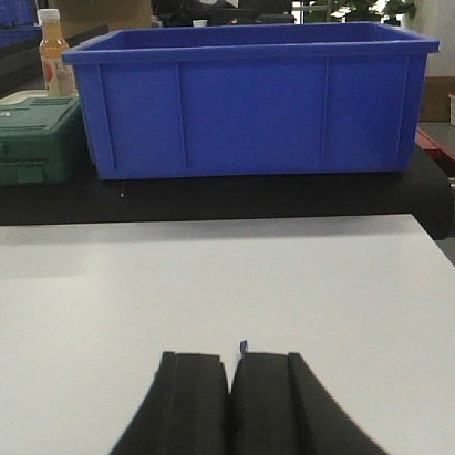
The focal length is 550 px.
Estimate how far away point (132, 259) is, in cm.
64.4
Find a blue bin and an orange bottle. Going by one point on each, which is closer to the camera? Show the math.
Blue bin: pixel (287, 99), depth ≈ 71.7 cm
Orange bottle: pixel (59, 74), depth ≈ 116.2 cm
Comparison: 71.7 < 116.2
Answer: blue bin
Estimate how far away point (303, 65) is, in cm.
69.5
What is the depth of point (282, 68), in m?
0.696
